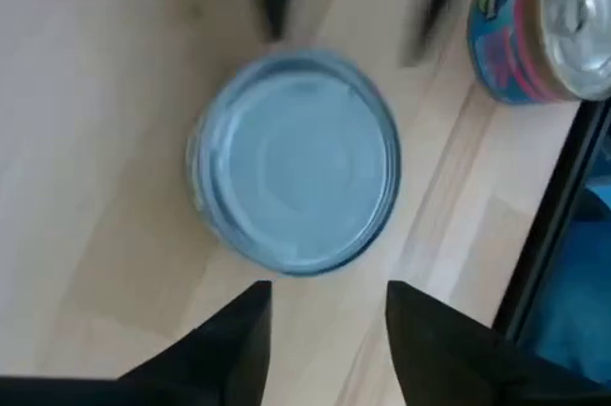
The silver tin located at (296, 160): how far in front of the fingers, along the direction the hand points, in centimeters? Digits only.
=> 4.5
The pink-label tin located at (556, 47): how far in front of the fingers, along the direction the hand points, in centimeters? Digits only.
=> 10.9
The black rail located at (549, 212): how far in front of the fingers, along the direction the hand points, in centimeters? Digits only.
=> 14.7
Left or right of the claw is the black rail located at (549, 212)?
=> right
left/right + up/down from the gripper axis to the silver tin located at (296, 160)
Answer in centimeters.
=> left 0.5, then up 2.8
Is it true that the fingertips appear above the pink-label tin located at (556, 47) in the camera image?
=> no
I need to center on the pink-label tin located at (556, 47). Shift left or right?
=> right
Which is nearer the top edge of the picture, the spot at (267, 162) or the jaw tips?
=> the spot at (267, 162)
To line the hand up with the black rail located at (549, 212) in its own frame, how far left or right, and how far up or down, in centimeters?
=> right 15.9, then down 2.3
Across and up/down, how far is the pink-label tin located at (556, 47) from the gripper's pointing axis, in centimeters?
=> right 11.8, then up 7.0
